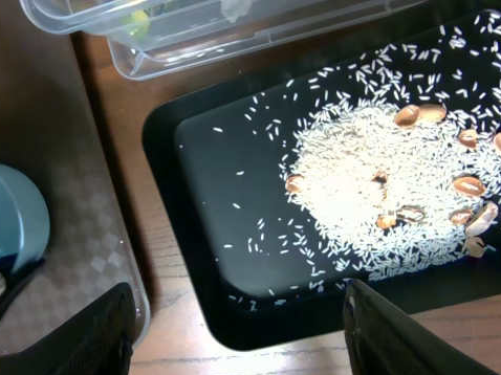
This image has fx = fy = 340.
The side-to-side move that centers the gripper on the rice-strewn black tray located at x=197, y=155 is 3 cm left.
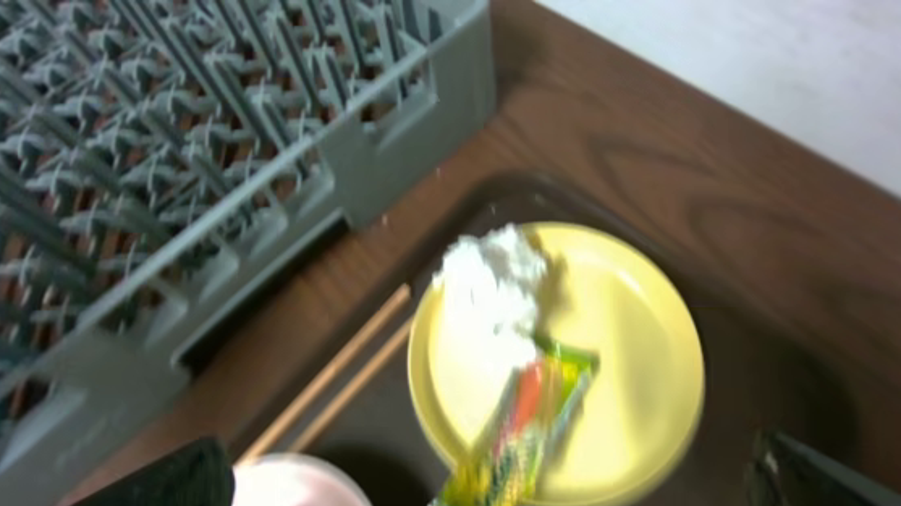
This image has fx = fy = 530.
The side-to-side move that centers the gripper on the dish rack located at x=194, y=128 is 23 cm left.
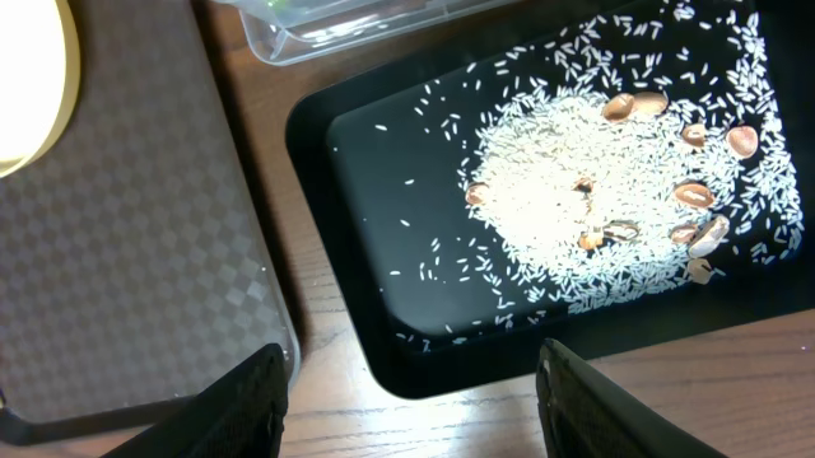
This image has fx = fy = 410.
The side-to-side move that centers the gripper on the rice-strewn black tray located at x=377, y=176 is 2 cm left.
